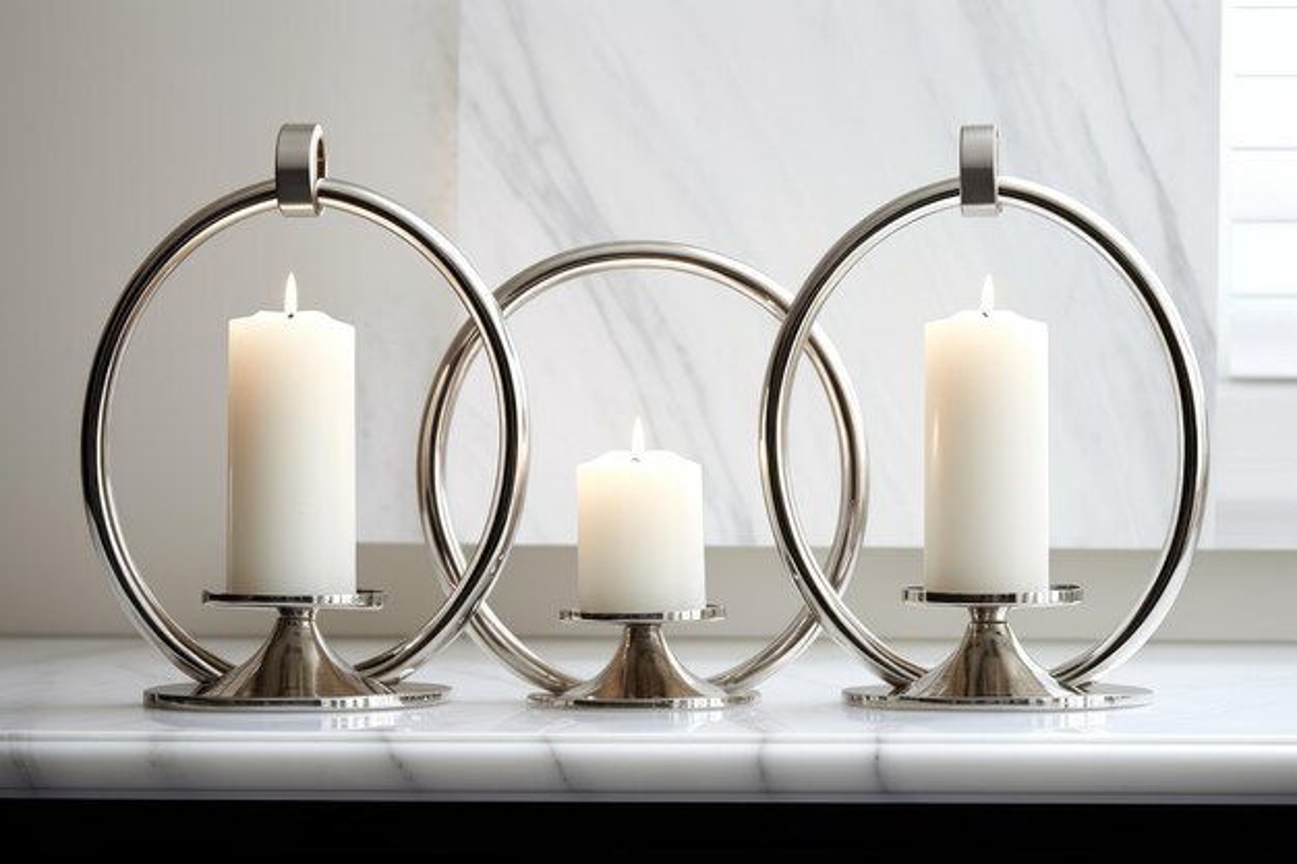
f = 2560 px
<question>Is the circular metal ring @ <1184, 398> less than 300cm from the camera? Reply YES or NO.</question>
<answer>YES</answer>
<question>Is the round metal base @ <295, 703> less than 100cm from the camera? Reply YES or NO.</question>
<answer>NO</answer>
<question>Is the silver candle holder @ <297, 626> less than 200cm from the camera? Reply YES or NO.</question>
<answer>YES</answer>
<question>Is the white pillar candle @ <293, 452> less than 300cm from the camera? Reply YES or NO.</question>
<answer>YES</answer>
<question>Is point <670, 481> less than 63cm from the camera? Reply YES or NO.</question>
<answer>NO</answer>
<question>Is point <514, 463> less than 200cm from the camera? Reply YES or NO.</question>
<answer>YES</answer>
